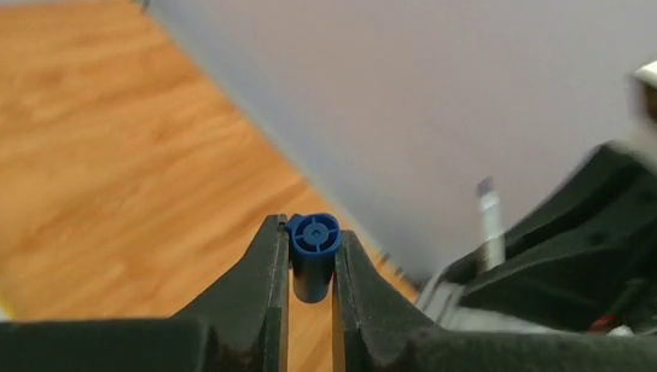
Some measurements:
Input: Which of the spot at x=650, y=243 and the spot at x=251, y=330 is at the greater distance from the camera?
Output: The spot at x=650, y=243 is deeper.
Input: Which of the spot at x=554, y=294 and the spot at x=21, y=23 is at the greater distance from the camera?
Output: The spot at x=21, y=23 is deeper.
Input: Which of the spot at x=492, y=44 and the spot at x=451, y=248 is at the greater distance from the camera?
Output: The spot at x=451, y=248 is deeper.
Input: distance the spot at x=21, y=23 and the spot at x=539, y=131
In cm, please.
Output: Somewhere around 72.9 cm.
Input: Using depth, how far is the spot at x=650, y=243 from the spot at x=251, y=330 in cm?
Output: ~26.7 cm
